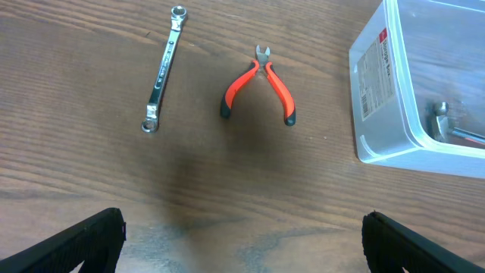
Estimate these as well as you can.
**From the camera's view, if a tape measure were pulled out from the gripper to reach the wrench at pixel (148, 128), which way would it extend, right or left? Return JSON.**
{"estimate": "left"}

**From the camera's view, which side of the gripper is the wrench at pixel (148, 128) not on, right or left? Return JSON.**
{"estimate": "right"}

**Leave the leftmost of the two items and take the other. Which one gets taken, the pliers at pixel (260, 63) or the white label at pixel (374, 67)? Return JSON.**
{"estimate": "the white label"}

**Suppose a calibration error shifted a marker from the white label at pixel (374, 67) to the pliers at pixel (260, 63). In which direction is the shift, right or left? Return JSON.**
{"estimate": "left"}

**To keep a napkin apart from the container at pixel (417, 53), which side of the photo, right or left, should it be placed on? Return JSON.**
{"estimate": "left"}

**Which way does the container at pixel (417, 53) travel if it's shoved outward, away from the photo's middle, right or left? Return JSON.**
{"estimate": "right"}

